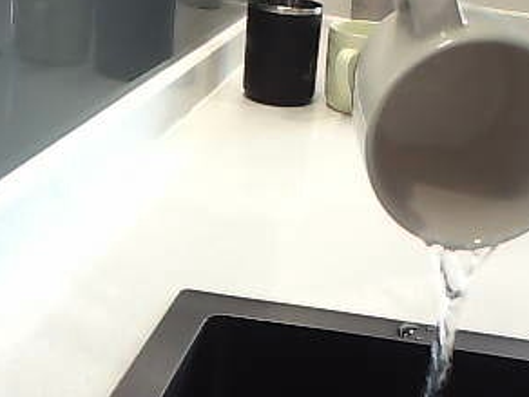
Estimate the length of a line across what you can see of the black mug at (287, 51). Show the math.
Actual size ~ 7.9 cm
Endpoints: (245, 47), (317, 54)
Size in the image = sqrt((317 - 245)**2 + (54 - 47)**2) = 72 px
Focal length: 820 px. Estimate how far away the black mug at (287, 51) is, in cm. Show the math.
Distance from the camera = focal length * actual size / size in the image = 820 * 7.9 / 72 = 90.0 cm
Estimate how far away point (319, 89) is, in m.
0.991
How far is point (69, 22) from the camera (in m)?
0.588
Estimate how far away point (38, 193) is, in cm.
54.3
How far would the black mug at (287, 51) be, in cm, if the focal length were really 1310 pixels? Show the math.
Distance from the camera = focal length * actual size / size in the image = 1310 * 7.9 / 72 = 143.7 cm
